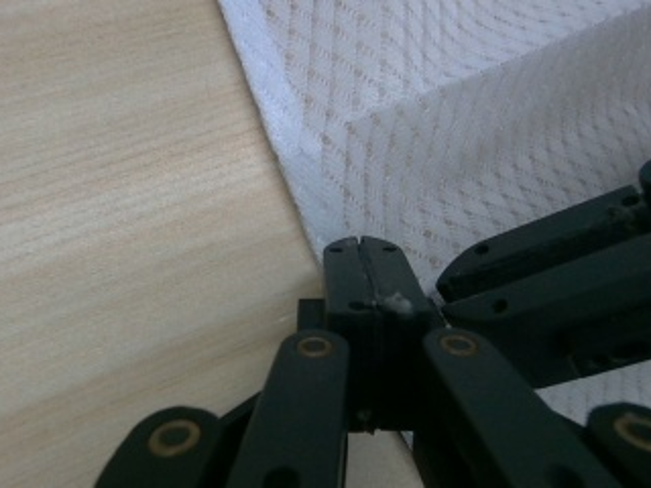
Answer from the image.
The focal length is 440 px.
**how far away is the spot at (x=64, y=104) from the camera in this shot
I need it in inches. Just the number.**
4.0

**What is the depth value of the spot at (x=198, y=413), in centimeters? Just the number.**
5.9

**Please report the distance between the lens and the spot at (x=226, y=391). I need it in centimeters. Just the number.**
10.2

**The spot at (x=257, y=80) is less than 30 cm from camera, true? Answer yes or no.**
yes

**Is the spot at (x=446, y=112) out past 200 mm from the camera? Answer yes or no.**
no

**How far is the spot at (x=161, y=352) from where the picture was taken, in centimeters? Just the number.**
9.9

